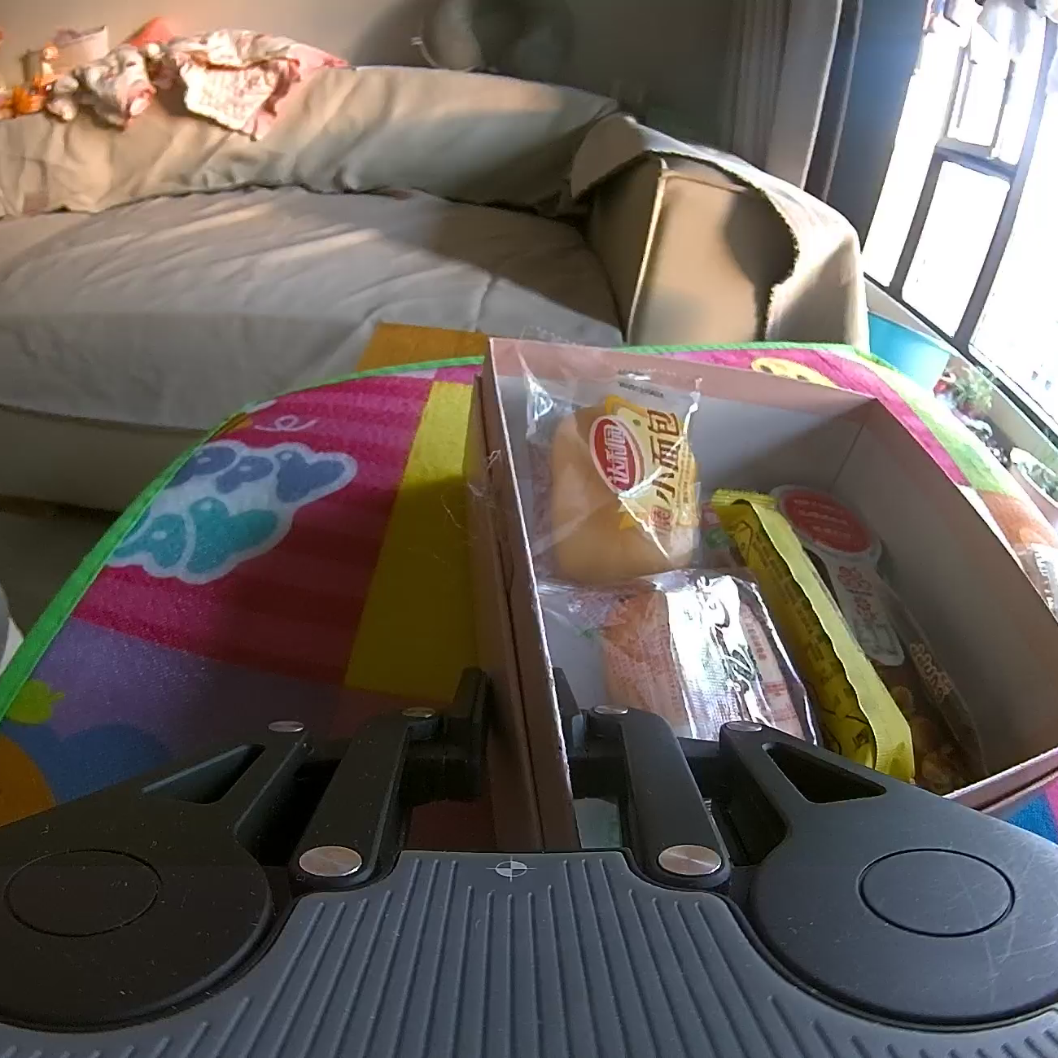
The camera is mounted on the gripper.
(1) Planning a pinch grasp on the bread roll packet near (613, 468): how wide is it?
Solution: Around 5.8 cm, I'd say.
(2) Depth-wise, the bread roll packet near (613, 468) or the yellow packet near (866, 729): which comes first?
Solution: The closer one is the yellow packet.
